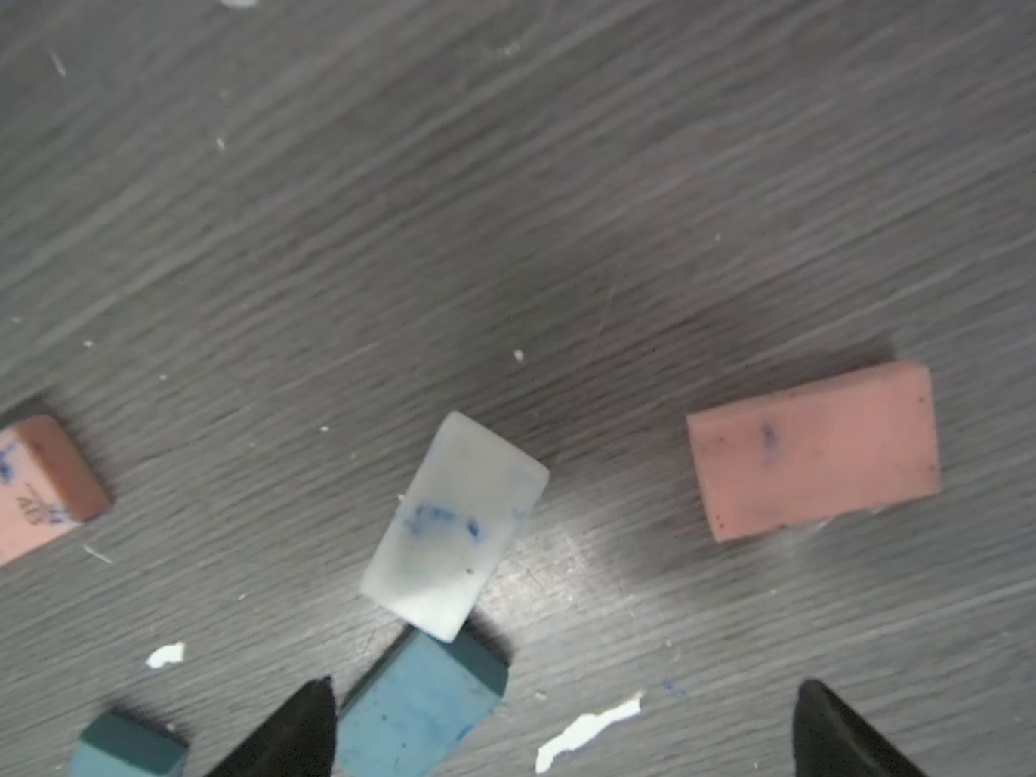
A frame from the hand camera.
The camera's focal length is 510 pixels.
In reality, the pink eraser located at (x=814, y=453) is 26mm wide.
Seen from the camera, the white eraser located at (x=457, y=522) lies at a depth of 110mm.
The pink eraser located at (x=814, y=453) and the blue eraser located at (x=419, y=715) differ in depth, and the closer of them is the pink eraser.
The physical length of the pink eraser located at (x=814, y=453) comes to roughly 45mm.
